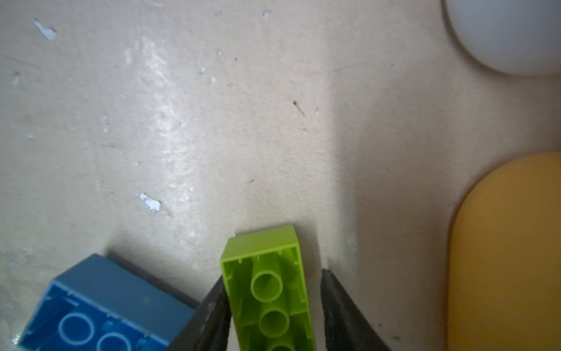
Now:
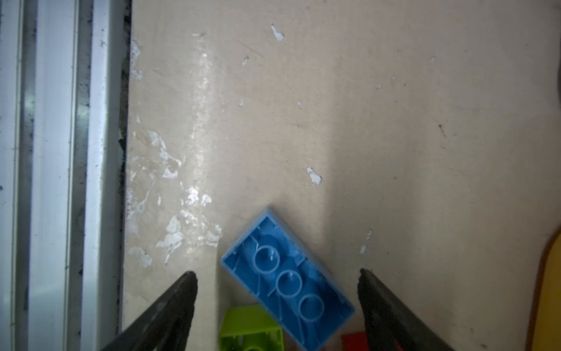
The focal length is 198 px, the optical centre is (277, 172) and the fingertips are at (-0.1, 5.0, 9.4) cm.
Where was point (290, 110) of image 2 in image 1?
[96, 128]
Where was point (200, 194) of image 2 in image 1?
[20, 255]
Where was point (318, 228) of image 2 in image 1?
[173, 260]
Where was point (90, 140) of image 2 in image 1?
out of view
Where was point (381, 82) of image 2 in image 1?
[204, 63]
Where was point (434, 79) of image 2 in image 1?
[273, 42]
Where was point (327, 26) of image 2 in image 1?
[110, 3]
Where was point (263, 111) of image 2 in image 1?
[61, 139]
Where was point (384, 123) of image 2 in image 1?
[221, 117]
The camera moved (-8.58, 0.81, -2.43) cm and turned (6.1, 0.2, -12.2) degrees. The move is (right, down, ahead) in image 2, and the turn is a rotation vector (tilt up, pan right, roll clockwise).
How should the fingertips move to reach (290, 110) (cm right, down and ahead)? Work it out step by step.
Same point in image 1: (96, 128)
Lens distortion: small
With the camera's turn undone = (96, 128) rotated by (-6.1, -0.2, 12.2) degrees = (111, 113)
Disparity in x = 111 - 290 = -179 px
Pixels from centre = 111 - 277 = -166 px
Depth = (focal length · move right - pixels from centre · move ahead) / disparity = (198 · (-8.58) - (-166) · (-2.43)) / (-179) = (-1698.84 - 403.38) / (-179) = -2102.22 / (-179) = 11.7 cm
Right of the camera ≈ 0.8 cm
Down from the camera ≈ -3.5 cm
Offset = (right, down, depth) - fingertips = (0.8, -3.5, 11.7) - (-0.1, 5.0, 9.4) = (0.9, -8.5, 2.3) cm
If I closed now, would that point be between the fingertips? no
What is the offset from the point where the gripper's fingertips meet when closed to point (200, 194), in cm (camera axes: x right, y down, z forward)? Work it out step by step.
Same point in image 1: (20, 255)
Lens distortion: small
With the camera's turn undone = (20, 255) rotated by (-6.1, -0.2, 12.2) degrees = (-6, 221)
Disparity in x = -6 - 200 = -206 px
Pixels from centre = -6 - 277 = -283 px
Depth = (focal length · move right - pixels from centre · move ahead) / disparity = (198 · (-8.58) - (-283) · (-2.43)) / (-206) = (-1698.84 - 687.69) / (-206) = -2386.53 / (-206) = 11.6 cm
Right of the camera = (x - centre x) · depth / focal length = (200 - 277) · 11.6 / 198 = -4.5 cm
Down from the camera = (y - centre y) · depth / focal length = (194 - 172) · 11.6 / 198 = 1.3 cm
Offset = (right, down, depth) - fingertips = (-4.5, 1.3, 11.6) - (-0.1, 5.0, 9.4) = (-4.4, -3.7, 2.2) cm
If I closed now, would that point be between the fingertips? no
